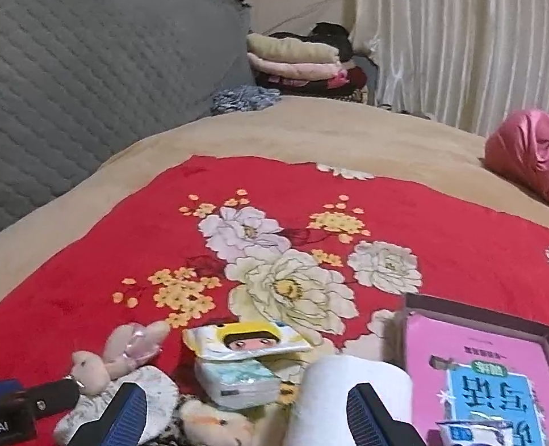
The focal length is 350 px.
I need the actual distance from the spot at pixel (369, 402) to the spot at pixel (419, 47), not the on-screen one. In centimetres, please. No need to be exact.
Approximately 289 centimetres.
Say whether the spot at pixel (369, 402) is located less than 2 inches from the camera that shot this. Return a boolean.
False
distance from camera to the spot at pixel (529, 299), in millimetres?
Looks like 425 millimetres.
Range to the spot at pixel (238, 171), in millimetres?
I'd estimate 705 millimetres.
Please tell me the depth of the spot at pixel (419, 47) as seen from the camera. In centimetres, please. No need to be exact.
233 centimetres or so.
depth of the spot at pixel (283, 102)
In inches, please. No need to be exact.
Approximately 62 inches.
